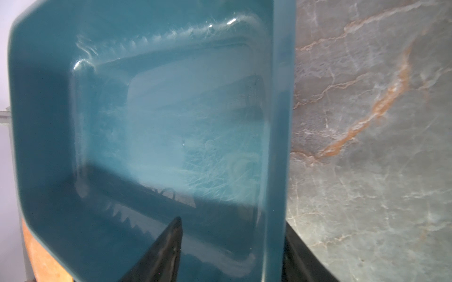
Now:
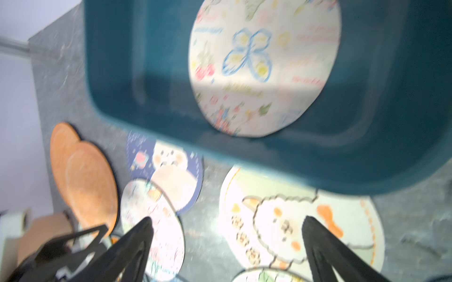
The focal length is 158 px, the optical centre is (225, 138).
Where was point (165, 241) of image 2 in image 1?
out of view
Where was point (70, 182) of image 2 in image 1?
[37, 256]
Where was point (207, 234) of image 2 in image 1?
out of view
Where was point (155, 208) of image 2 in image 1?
out of view
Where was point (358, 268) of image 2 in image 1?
on the gripper
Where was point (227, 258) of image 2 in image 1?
out of view
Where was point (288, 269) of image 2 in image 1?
out of view
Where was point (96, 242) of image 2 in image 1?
out of view
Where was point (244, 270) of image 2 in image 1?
out of view
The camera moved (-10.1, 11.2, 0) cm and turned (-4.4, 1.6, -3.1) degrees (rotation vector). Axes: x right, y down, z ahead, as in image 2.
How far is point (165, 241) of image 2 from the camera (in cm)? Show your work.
Match in image 1: out of view, so can't triangulate
Depth ≈ 28.5 cm
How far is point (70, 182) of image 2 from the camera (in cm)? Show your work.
Match in image 1: (37, 256)
Lens distortion: small, but non-square pixels can throw off triangulation
Depth ≈ 39.5 cm
